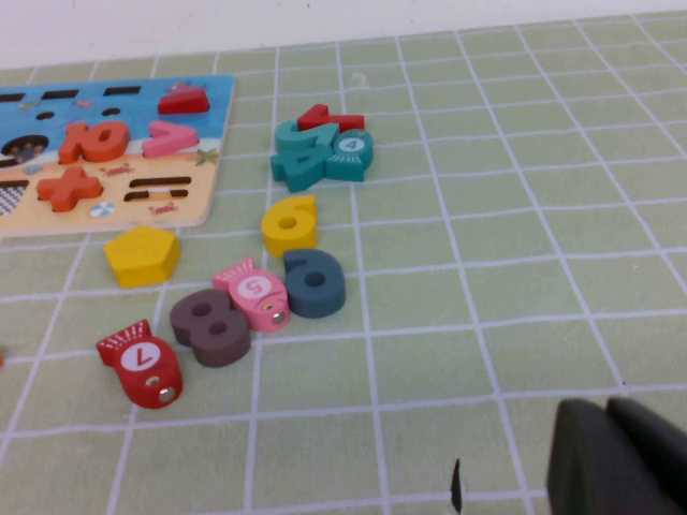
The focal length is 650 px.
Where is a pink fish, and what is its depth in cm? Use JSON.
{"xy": [256, 292], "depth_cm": 30.9}
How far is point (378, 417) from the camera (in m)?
0.27
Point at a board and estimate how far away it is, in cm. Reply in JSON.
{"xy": [165, 190], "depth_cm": 39.1}
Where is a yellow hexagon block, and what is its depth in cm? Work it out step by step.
Position in the image: (142, 254)
Endpoints: (113, 270), (177, 242)
Size in pixels = sqrt((177 - 113)^2 + (270 - 242)^2) = 70 px
True size ≈ 3.5 cm
Depth = focal length * true size / size in pixels = 650 * 3.5 / 70 = 32.5 cm
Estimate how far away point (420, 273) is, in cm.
33.5
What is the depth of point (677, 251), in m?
0.34
